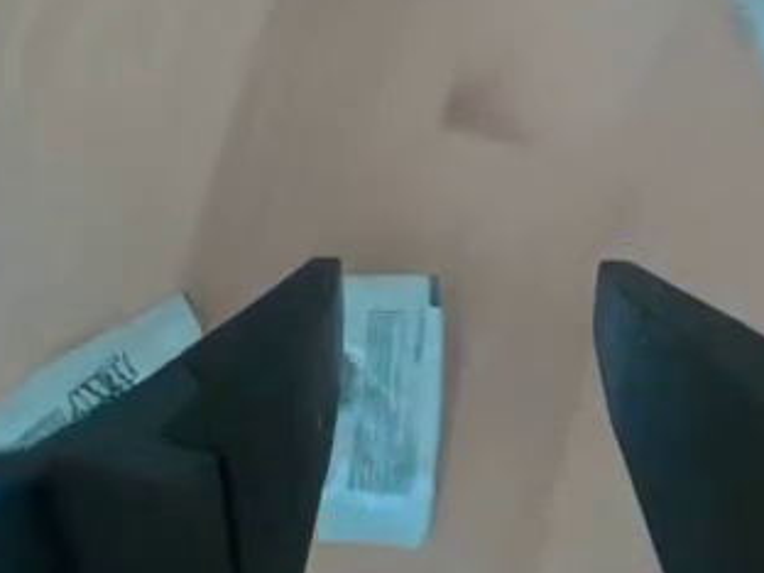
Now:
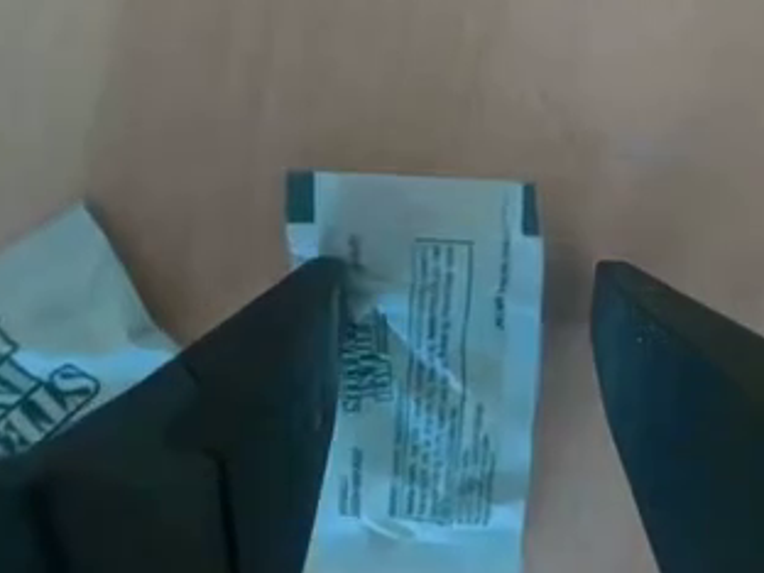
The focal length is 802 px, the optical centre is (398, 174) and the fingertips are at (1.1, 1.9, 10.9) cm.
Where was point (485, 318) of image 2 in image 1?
[409, 358]
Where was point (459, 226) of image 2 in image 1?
[393, 302]
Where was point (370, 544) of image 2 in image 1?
[336, 508]
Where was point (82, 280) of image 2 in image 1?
[177, 337]
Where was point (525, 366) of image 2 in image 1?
[433, 388]
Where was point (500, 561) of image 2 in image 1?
[417, 522]
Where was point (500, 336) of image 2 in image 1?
[418, 369]
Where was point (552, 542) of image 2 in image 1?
[450, 509]
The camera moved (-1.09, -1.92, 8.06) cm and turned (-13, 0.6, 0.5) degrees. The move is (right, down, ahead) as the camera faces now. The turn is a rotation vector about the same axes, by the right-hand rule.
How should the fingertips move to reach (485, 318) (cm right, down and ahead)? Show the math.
Same point in image 1: (409, 358)
Lens distortion: small
Corrected for the turn = (409, 358) rotated by (13, -0.6, -0.5) degrees = (401, 173)
Parallax in y = 173 - 318 = -145 px
Pixels from centre = 173 - 174 = -1 px
Depth = (focal length · move down - pixels from centre · move ahead) / parallax = (802 · (-1.92) - (-1) · 8.06) / (-145) = (-1539.84 - (-8.06)) / (-145) = -1531.78 / (-145) = 10.6 cm
Right of the camera = (x - centre x) · depth / focal length = (485 - 398) · 10.6 / 802 = 1.1 cm
Down from the camera = (y - centre y) · depth / focal length = (318 - 174) · 10.6 / 802 = 1.9 cm
Offset = (right, down, depth) - fingertips = (1.1, 1.9, 10.6) - (1.1, 1.9, 10.9) = (0.0, 0.0, -0.3) cm
Between the fingers? yes
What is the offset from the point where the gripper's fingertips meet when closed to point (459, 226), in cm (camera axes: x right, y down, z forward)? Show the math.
Same point in image 1: (393, 302)
Lens distortion: small
Corrected for the turn = (393, 302) rotated by (13, -0.6, -0.5) degrees = (385, 119)
Parallax in y = 119 - 226 = -107 px
Pixels from centre = 119 - 174 = -55 px
Depth = (focal length · move down - pixels from centre · move ahead) / parallax = (802 · (-1.92) - (-55) · 8.06) / (-107) = (-1539.84 - (-443.3)) / (-107) = -1096.54 / (-107) = 10.2 cm
Right of the camera = (x - centre x) · depth / focal length = (459 - 398) · 10.2 / 802 = 0.8 cm
Down from the camera = (y - centre y) · depth / focal length = (226 - 174) · 10.2 / 802 = 0.7 cm
Offset = (right, down, depth) - fingertips = (0.8, 0.7, 10.2) - (1.1, 1.9, 10.9) = (-0.3, -1.2, -0.7) cm
Between the fingers? maybe
